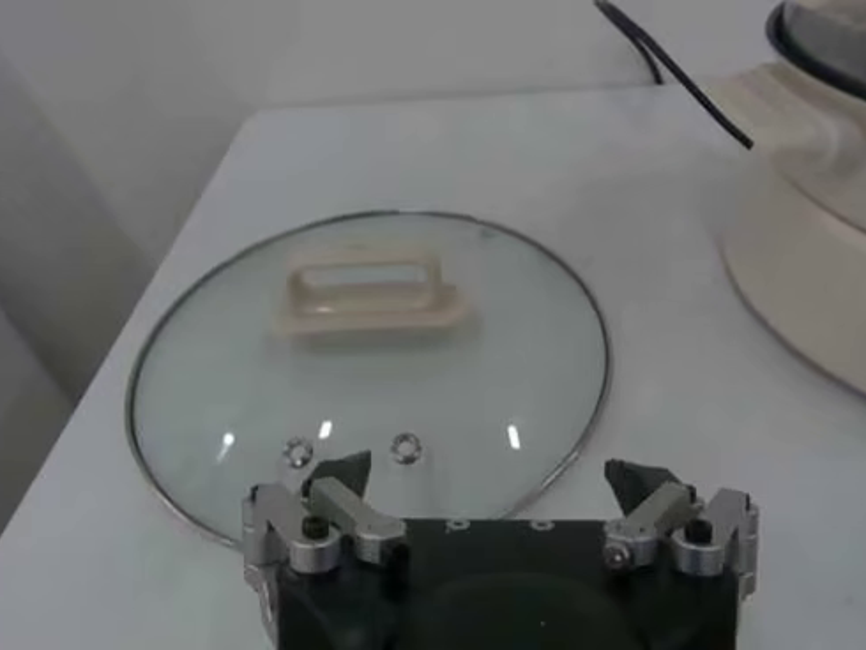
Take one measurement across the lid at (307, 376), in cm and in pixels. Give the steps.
Actual span ≈ 26.7 cm
Edge pixels: (130, 393), (607, 348)
Span in the image = √((607 - 130)² + (393 - 348)²) = 479 px
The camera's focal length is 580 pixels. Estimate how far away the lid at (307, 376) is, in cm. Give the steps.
Depth = focal length · actual span / span in the image = 580 · 26.7 / 479 = 32.3 cm
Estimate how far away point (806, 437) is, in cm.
28.6
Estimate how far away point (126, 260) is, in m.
0.720
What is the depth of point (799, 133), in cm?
24.6
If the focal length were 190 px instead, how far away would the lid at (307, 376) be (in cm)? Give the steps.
Depth = focal length · actual span / span in the image = 190 · 26.7 / 479 = 10.6 cm
